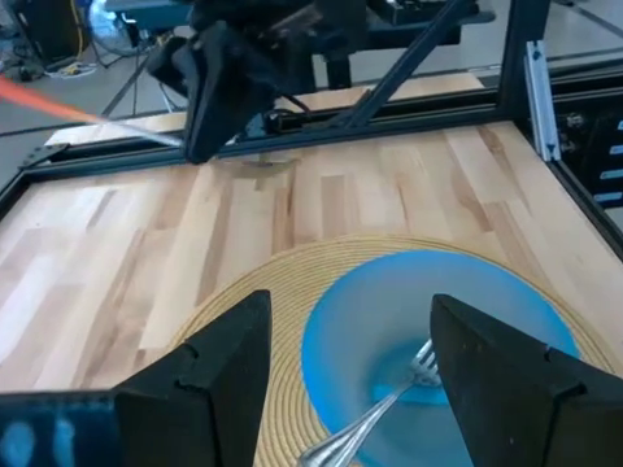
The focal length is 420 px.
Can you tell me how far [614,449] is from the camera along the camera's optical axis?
0.049m

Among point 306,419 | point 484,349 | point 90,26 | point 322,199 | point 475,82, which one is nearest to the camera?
point 484,349

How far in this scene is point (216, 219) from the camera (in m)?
0.511

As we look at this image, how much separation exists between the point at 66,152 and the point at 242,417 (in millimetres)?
725

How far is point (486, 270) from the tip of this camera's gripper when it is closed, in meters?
0.230

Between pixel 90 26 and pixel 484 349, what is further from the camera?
pixel 90 26

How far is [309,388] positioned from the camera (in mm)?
258

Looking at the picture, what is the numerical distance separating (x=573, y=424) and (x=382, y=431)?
0.263 metres

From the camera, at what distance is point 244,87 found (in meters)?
0.268

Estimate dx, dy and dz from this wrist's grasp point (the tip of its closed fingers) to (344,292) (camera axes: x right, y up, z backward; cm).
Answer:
(1.4, -2.5, -21.2)

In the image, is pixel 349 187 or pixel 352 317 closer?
pixel 352 317

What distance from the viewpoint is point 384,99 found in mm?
565

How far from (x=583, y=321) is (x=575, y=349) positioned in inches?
4.13

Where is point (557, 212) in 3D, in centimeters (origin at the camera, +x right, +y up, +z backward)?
(25.9, 2.3, -43.6)

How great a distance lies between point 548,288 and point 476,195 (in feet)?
0.478

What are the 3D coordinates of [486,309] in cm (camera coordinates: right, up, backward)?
(12.9, -5.6, -30.8)

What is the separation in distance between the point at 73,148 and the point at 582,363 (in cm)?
76.4

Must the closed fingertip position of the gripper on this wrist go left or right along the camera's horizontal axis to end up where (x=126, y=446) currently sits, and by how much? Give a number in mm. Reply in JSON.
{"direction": "left", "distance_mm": 29}

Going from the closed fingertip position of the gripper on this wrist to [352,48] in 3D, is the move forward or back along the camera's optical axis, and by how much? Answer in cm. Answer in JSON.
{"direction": "forward", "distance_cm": 12.7}

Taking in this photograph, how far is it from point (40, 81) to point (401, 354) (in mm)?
4240

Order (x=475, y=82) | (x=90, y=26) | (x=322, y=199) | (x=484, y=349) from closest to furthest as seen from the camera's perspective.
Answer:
(x=484, y=349)
(x=322, y=199)
(x=475, y=82)
(x=90, y=26)

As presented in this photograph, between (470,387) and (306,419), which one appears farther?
(306,419)

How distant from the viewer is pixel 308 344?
0.285m

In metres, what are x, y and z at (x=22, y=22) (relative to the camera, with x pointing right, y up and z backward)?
(-2.342, 1.711, -3.424)

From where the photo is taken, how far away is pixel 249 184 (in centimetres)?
55.7

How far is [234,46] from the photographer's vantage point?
0.249m

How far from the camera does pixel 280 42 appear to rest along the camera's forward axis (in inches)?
10.07
